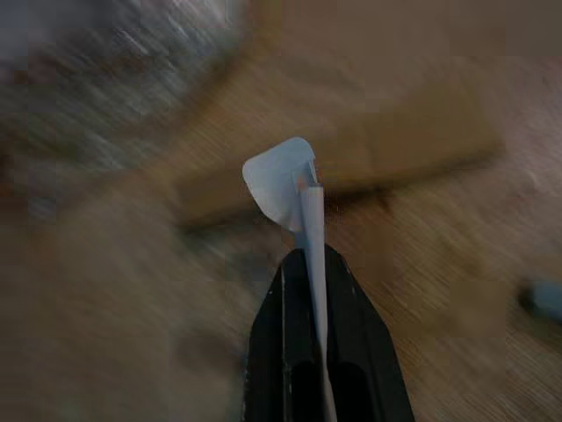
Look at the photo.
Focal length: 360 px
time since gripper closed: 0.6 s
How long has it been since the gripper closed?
0.6 seconds

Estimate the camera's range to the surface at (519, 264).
13.0 centimetres

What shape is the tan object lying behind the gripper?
It is long and roughly rectangular, like a flat bar.

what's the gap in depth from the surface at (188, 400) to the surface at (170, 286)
2.4 centimetres

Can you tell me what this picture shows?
A dark gripper holds a thin, pale strip with a rounded end above a blurry brownish surface, with a long tan object and a clear, shiny crinkled item in the background.

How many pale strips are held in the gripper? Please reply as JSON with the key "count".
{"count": 1}

